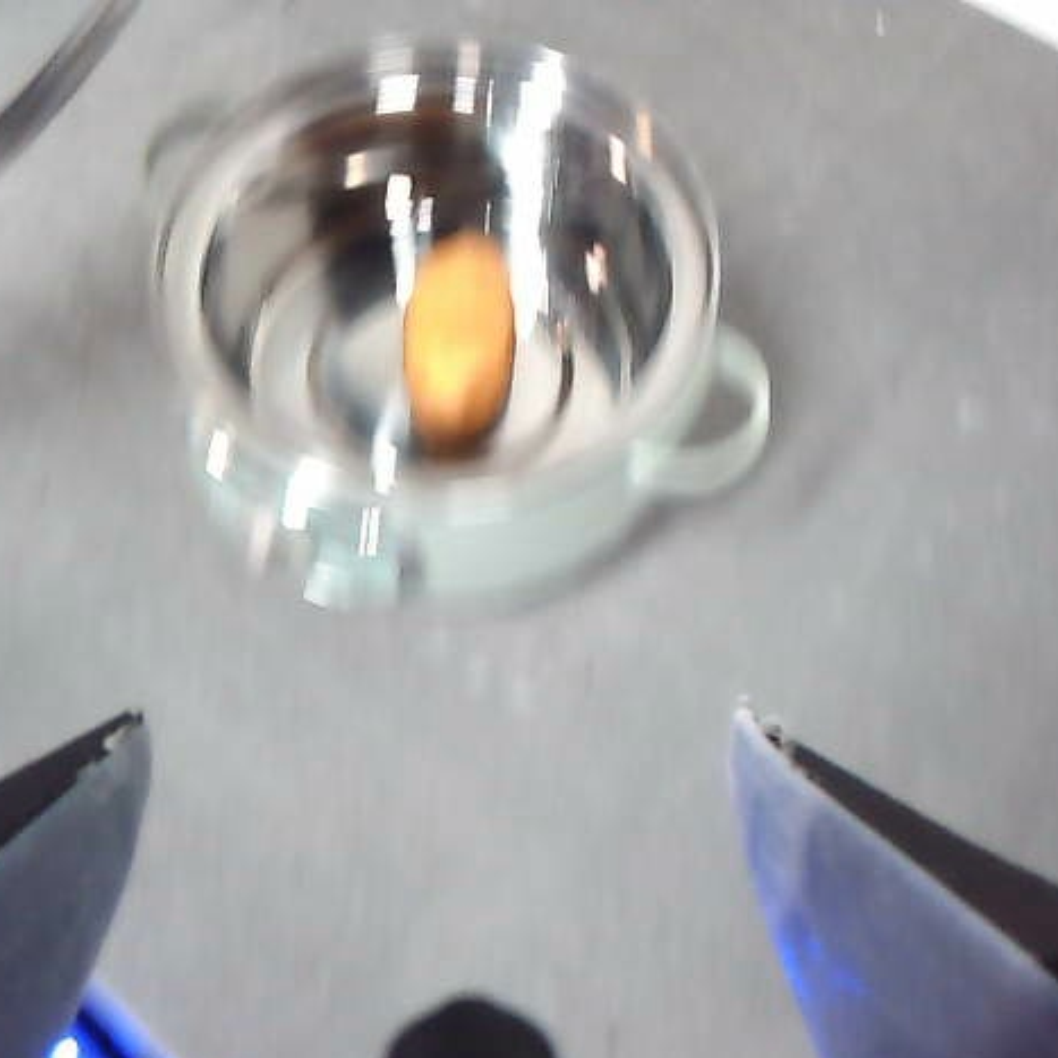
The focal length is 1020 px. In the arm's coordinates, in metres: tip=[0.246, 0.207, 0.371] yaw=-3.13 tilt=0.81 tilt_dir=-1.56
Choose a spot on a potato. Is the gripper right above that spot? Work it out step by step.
Potato: at (458, 343)
Going straight down, the gripper lands at: (441, 935)
Gap right in the image ≈ 0.003 m
Gap up in the image ≈ 0.237 m
Image right, in the arm's axes = (cos(yaw), sin(yaw)) = (cos(-3.13), sin(-3.13)) = (-1.000, -0.012)
Image up, in the arm's axes = (-sin(yaw), cos(yaw)) = (0.012, -1.000)
Move = gap right * image right + gap up * image up = 0.003 * (-1.000, -0.012) + 0.237 * (0.012, -1.000) = (0.000, -0.237) m
New position = tip + move = (0.246, 0.207) + (0.000, -0.237) = (0.246, -0.030) m
Length of the move = sqrt(0.000^2 + (-0.237)^2) = 0.237 m
Lined up (within 0.02 m)? 0.237 >= 0.02, so no
